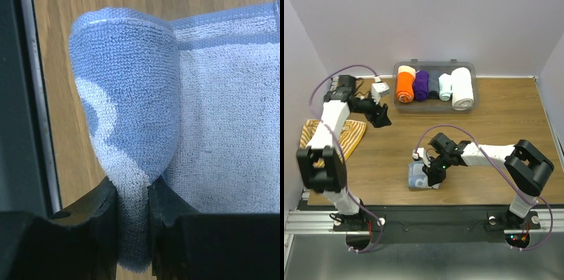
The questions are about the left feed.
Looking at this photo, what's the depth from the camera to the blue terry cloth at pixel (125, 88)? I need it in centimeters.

10.1

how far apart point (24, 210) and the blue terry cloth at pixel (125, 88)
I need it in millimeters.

183

